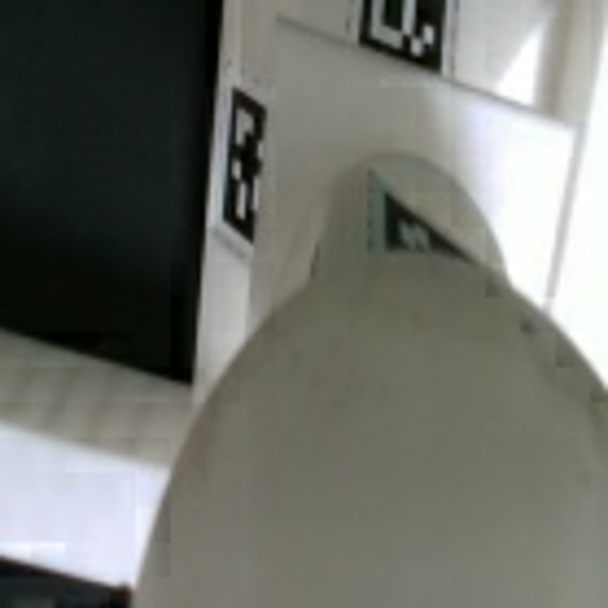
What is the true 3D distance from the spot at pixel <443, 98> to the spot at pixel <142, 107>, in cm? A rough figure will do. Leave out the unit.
9
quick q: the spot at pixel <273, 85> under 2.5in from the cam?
no
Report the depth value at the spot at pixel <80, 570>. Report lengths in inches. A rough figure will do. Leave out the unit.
7
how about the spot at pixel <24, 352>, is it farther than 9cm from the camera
yes
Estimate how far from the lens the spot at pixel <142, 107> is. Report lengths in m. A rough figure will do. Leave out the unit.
0.19
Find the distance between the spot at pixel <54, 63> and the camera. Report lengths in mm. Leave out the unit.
187
